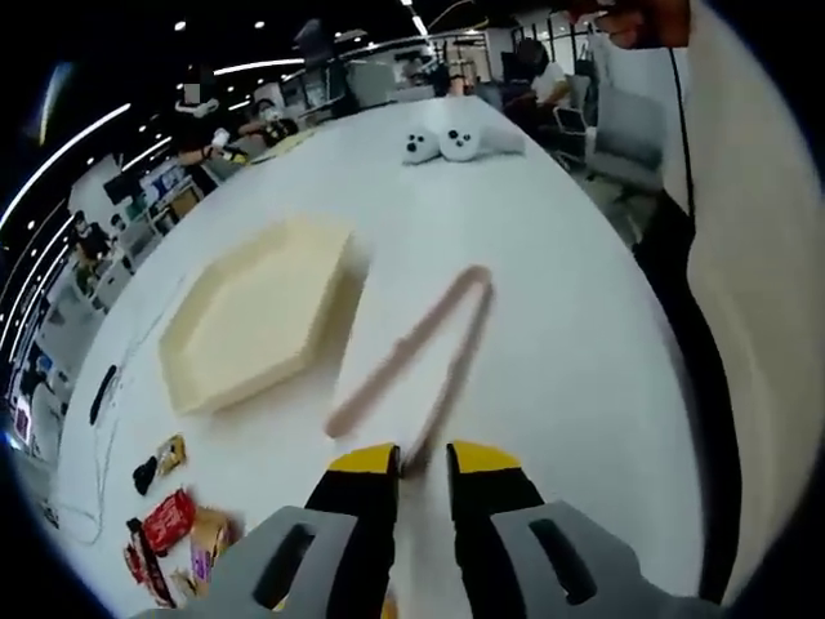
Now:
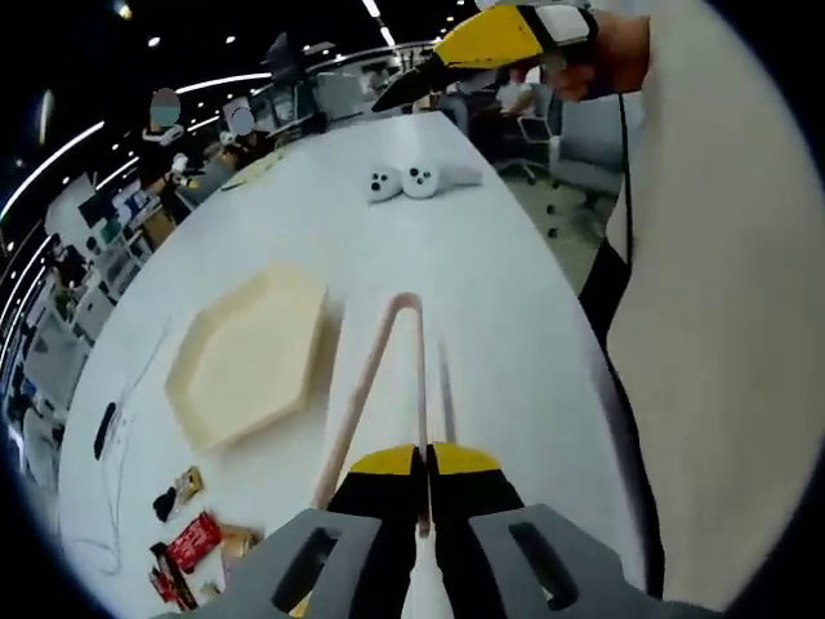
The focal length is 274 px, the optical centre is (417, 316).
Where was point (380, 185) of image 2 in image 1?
[417, 146]
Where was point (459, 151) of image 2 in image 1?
[499, 121]
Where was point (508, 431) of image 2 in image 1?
[569, 408]
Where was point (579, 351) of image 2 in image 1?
[643, 319]
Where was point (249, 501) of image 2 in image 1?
[232, 477]
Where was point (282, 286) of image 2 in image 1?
[303, 237]
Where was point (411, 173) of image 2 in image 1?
[450, 135]
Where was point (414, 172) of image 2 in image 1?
[453, 134]
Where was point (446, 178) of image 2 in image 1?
[487, 142]
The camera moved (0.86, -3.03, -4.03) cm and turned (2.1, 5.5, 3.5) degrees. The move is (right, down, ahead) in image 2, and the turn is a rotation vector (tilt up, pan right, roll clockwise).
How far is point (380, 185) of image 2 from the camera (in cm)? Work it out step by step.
Same point in image 1: (417, 146)
Lens distortion: too large to triangulate
Depth by eye ≈ 40.8 cm
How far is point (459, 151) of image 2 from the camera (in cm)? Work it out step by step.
Same point in image 1: (499, 121)
Lens distortion: too large to triangulate
Depth by eye ≈ 57.3 cm
